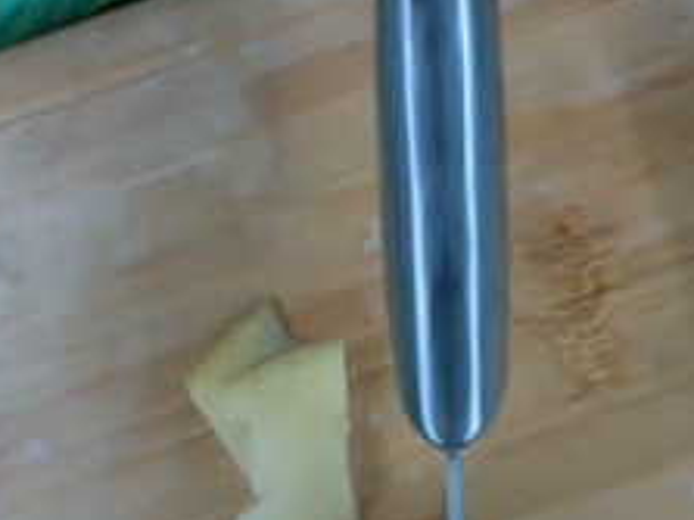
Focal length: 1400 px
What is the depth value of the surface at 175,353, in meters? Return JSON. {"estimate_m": 0.294}
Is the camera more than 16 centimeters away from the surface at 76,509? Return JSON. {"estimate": true}
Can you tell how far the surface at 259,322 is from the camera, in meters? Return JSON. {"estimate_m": 0.291}
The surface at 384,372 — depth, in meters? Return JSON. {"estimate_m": 0.290}
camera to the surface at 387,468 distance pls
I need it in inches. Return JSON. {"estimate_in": 11.4}
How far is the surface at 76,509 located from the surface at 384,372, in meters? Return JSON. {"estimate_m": 0.068}
